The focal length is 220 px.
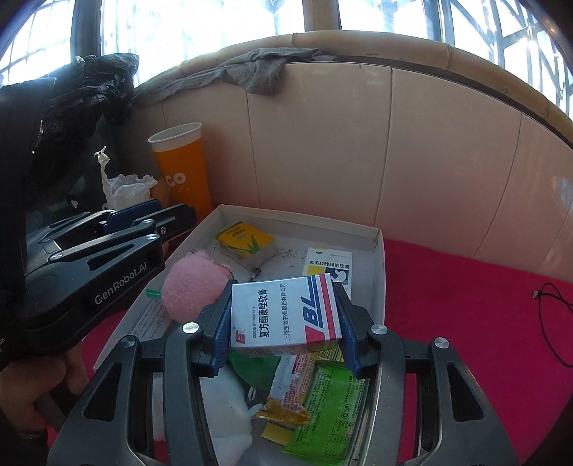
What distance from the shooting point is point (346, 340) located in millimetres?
77

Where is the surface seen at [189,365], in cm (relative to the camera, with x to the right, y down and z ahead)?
(-2.9, 4.1, 5.6)

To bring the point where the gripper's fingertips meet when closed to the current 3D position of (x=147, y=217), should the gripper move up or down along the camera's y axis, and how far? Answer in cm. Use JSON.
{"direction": "up", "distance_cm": 4.8}

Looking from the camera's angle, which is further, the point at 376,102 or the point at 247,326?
the point at 376,102

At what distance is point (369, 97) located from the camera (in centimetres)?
21.8

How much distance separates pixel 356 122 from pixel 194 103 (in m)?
0.262

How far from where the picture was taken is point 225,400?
0.126 metres

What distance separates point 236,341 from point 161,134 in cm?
35.0

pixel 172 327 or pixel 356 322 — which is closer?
pixel 356 322

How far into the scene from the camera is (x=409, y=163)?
0.245 metres

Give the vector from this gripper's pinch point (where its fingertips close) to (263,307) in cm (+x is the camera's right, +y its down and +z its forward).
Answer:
(-1.0, -0.4, -3.6)

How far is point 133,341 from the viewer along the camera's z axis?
6.1 centimetres

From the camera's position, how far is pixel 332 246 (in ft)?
1.036

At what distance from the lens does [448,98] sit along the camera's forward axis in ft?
0.561

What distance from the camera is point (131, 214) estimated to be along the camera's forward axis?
14.2 cm

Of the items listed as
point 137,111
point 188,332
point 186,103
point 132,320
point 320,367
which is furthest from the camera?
point 137,111

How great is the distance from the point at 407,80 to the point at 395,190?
15.3 cm

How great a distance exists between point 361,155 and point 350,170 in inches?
1.13

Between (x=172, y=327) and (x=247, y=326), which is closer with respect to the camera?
(x=247, y=326)

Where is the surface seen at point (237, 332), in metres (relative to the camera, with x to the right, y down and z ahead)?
(-0.019, 0.042, 0.086)

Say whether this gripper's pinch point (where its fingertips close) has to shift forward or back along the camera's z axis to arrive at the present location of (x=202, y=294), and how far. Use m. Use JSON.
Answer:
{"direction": "forward", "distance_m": 0.060}

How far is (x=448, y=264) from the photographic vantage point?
26.7cm

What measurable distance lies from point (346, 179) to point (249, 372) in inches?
10.43

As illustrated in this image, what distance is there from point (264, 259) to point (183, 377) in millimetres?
240

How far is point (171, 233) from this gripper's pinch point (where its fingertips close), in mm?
87

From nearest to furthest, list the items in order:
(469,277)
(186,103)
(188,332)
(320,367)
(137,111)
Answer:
(188,332)
(320,367)
(469,277)
(186,103)
(137,111)

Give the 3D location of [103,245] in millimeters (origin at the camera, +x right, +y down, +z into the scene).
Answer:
(-91, 6, 85)
